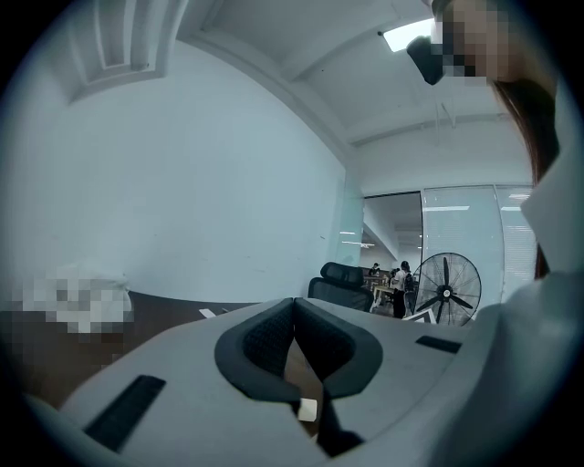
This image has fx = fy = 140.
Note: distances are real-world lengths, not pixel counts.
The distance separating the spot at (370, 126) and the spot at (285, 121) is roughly 210 cm.
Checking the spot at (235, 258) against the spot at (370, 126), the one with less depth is the spot at (235, 258).
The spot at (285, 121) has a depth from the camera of 117 cm.
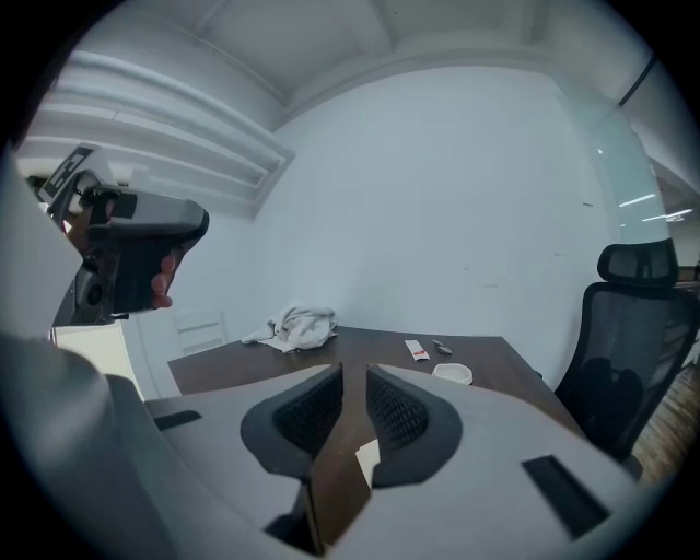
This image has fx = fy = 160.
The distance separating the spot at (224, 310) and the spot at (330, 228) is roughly 114 cm.
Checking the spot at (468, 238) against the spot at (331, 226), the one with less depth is the spot at (468, 238).
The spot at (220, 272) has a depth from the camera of 121 cm.
